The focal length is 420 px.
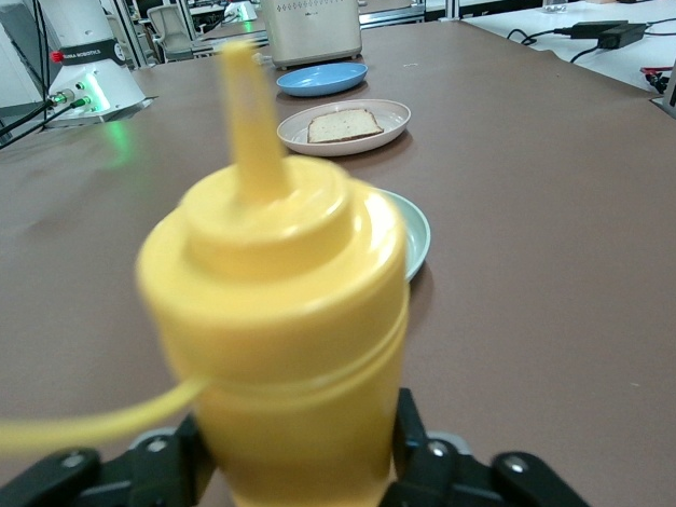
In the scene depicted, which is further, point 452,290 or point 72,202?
point 72,202

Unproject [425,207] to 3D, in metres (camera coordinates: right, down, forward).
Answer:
(0.089, -0.047, 0.426)

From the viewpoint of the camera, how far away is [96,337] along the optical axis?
330 millimetres

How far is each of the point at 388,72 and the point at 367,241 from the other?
3.080 ft

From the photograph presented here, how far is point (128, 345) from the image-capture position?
317 millimetres

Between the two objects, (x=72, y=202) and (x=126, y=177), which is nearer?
(x=72, y=202)

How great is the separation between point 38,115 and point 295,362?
3.601 feet

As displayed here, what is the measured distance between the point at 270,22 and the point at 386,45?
0.35 metres

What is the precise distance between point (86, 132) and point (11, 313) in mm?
642

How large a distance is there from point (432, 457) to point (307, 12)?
1.16 m

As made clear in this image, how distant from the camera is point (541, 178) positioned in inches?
17.37

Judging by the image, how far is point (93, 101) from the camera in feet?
3.06

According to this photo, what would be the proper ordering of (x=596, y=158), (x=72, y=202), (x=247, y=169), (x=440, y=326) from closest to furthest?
(x=247, y=169)
(x=440, y=326)
(x=596, y=158)
(x=72, y=202)

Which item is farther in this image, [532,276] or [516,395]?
[532,276]

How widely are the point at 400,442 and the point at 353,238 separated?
6.9 cm

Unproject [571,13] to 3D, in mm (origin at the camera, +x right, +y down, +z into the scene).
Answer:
(703, -721, 1242)

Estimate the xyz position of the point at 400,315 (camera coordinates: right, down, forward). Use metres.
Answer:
(0.015, 0.015, 0.101)

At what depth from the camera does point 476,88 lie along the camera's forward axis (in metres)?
0.74

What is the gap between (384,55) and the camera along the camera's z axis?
3.610ft

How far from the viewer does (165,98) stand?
1.04 meters

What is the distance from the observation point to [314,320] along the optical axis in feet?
0.26

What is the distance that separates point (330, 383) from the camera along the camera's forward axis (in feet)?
0.30

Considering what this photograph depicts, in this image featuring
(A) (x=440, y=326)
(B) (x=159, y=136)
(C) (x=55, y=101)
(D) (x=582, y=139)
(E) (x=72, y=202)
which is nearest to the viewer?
(A) (x=440, y=326)
